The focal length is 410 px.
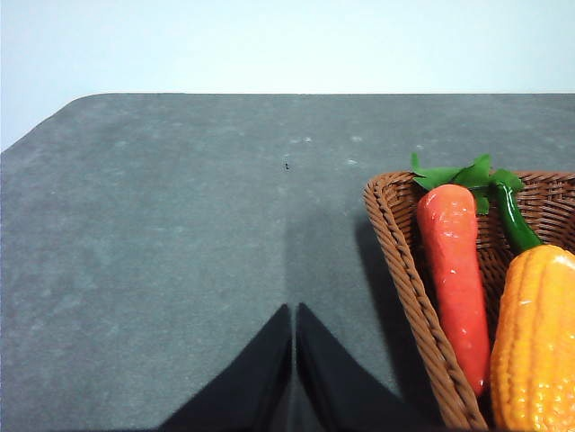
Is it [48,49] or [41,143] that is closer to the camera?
[41,143]

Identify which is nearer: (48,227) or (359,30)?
(48,227)

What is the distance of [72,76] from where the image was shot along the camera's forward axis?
27.08 inches

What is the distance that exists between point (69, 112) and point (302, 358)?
2.230 feet

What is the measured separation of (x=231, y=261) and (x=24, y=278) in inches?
6.11

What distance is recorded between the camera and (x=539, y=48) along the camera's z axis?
701 millimetres

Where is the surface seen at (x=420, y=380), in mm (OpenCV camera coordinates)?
(72, 98, 243)

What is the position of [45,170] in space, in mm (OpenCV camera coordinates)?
(-285, -50, 461)

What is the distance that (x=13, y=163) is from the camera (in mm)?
476

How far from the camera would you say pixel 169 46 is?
67.0cm

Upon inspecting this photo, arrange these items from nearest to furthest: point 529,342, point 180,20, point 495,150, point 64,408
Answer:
point 529,342 < point 64,408 < point 495,150 < point 180,20

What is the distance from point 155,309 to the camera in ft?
0.949

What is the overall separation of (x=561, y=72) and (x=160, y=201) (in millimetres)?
722

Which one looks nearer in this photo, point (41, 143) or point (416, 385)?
point (416, 385)

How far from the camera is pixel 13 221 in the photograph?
0.375 m

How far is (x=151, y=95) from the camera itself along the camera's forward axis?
71.6 cm

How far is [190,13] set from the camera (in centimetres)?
64.6

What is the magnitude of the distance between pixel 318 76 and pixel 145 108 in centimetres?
29.3

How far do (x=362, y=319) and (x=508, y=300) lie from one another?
94 millimetres

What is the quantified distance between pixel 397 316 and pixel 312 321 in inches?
7.50

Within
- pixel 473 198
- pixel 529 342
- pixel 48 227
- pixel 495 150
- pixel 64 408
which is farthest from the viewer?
pixel 495 150

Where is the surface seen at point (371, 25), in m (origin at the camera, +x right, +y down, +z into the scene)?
(0.118, -0.309, 0.669)

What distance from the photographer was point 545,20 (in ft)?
2.218
